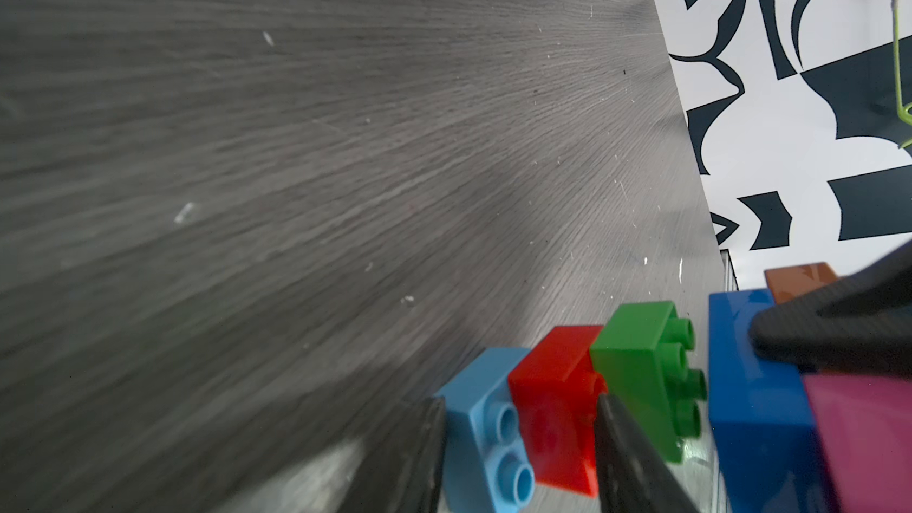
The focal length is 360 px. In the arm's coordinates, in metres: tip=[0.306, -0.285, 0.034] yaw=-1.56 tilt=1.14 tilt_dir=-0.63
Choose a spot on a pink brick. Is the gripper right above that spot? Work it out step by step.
Pink brick: pixel (905, 453)
Going straight down, the gripper lands at: (508, 422)
Error right in the image ≈ 0.002 m
Error up in the image ≈ 0.001 m
Image right, in the arm's axes = (cos(yaw), sin(yaw)) = (cos(-1.56), sin(-1.56)) = (0.011, -1.000)
Image up, in the arm's axes = (-sin(yaw), cos(yaw)) = (1.000, 0.011)
Move = error right × image right + error up × image up = 0.002 × (0.011, -1.000) + 0.001 × (1.000, 0.011) = (0.001, -0.002) m
Goal = tip + move = (0.306, -0.285) + (0.001, -0.002) = (0.307, -0.287) m
Distance to move = √(0.001² + (-0.002)²) = 0.002 m
Lined up (within 0.02 m)? 0.002 < 0.02, so yes
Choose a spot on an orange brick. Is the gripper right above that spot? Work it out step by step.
Orange brick: pixel (798, 279)
Going straight down, the gripper lands at: (508, 422)
Error right in the image ≈ 0.056 m
Error up in the image ≈ 0.034 m
Image right, in the arm's axes = (cos(yaw), sin(yaw)) = (cos(-1.56), sin(-1.56)) = (0.011, -1.000)
Image up, in the arm's axes = (-sin(yaw), cos(yaw)) = (1.000, 0.011)
Move = error right × image right + error up × image up = 0.056 × (0.011, -1.000) + 0.034 × (1.000, 0.011) = (0.035, -0.056) m
Goal = tip + move = (0.306, -0.285) + (0.035, -0.056) = (0.341, -0.341) m
Distance to move = √(0.035² + (-0.056)²) = 0.066 m
Lined up (within 0.02 m)? 0.066 ≥ 0.02, so no
